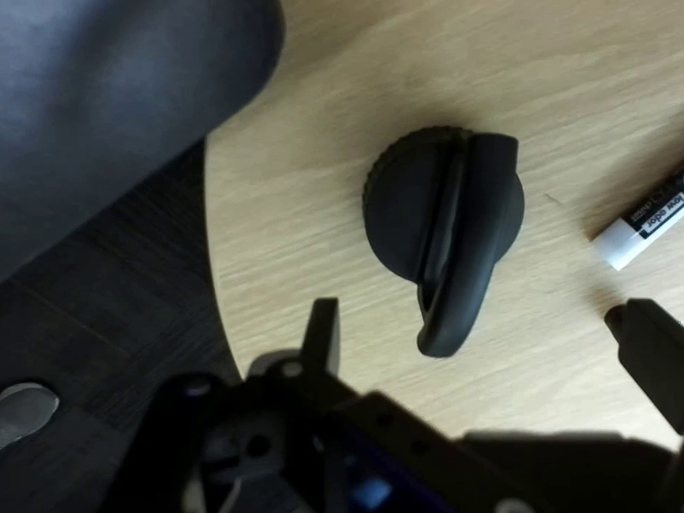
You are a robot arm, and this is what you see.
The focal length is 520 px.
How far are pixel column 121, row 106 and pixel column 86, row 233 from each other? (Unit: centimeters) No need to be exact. 103
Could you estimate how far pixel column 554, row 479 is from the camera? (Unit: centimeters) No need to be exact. 8
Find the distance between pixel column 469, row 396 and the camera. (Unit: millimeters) 299
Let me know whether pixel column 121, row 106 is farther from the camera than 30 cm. Nope
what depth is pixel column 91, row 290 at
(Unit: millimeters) 1132
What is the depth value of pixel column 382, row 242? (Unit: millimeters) 222
